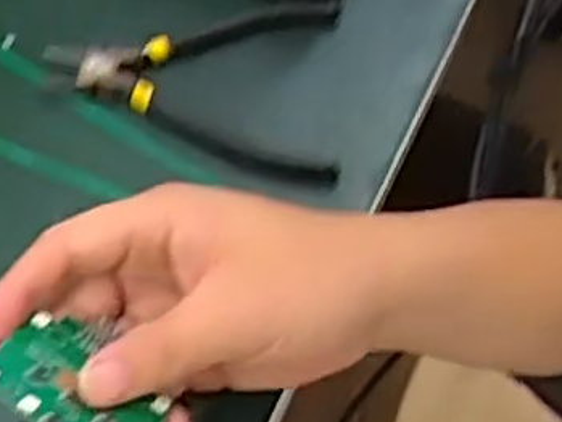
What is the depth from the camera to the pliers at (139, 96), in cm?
50.6
